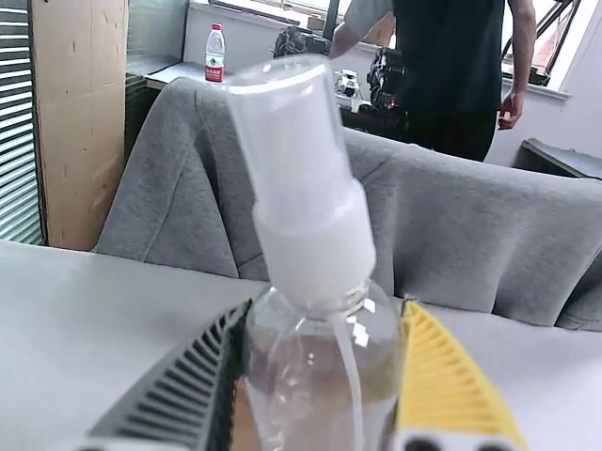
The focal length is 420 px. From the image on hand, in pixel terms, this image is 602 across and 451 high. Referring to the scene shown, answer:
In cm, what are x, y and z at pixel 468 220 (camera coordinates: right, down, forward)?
(16.9, -0.6, 43.3)

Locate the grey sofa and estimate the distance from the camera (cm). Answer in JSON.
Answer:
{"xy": [470, 236], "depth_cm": 44.3}

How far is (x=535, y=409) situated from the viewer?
0.372 metres

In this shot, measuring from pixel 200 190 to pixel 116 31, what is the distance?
696 millimetres

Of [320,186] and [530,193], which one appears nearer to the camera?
[320,186]

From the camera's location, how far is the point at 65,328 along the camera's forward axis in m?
0.354

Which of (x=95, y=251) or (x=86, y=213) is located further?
(x=86, y=213)

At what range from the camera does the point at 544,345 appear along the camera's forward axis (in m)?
0.463

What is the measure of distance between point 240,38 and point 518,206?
5.108ft

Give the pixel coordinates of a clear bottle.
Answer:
(319,371)

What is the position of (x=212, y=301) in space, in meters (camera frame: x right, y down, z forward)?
(-0.089, 0.073, 0.416)

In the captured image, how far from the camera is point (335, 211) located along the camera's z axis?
3.46 inches

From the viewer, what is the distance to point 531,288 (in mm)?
483

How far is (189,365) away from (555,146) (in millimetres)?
2428

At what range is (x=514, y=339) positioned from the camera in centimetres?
46.2

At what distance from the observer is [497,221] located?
0.438m

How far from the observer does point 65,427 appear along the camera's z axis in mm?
277

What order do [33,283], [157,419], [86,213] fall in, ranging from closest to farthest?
[157,419] → [33,283] → [86,213]

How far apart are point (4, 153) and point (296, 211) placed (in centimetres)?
77.9
